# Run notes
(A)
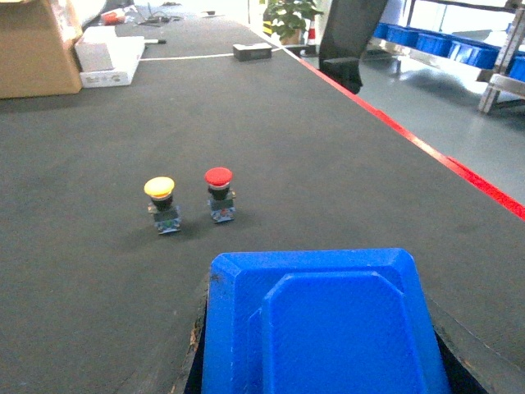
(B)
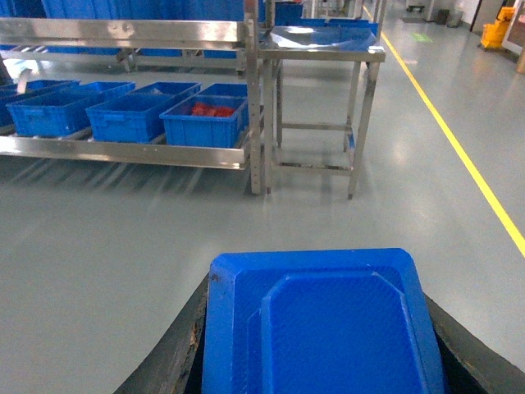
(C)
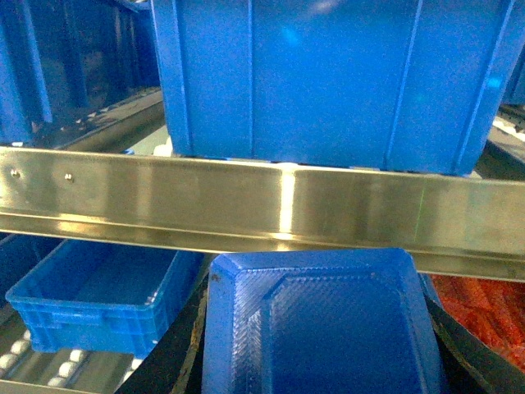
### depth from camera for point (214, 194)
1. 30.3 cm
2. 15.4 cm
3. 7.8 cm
1

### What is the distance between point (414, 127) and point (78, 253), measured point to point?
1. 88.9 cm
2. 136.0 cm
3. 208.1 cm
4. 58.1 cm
1

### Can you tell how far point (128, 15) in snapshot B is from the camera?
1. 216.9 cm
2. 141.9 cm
2

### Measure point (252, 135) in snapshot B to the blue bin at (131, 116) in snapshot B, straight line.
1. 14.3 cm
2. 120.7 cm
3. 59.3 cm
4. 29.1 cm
3

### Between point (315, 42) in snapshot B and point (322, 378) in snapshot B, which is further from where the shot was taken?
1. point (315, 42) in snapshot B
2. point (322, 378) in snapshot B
1

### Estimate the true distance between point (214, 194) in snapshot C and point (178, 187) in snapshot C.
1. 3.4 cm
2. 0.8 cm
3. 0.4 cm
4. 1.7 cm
1

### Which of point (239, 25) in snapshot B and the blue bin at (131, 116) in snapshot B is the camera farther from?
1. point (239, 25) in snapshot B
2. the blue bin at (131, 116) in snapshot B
2

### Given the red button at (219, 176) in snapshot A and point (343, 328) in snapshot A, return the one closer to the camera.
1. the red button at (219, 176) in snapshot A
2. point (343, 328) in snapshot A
2

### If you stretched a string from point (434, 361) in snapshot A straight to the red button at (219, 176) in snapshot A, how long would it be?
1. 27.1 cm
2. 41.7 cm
2

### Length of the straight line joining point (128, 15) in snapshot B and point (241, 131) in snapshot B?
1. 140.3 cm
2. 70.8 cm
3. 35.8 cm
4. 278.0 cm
2

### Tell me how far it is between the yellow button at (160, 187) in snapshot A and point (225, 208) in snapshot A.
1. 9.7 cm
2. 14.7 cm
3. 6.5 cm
1

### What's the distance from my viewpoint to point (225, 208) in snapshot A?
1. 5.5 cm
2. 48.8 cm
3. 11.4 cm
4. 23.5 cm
2

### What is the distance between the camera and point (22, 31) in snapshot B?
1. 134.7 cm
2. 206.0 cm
1

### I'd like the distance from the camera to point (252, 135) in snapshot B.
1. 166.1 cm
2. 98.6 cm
1

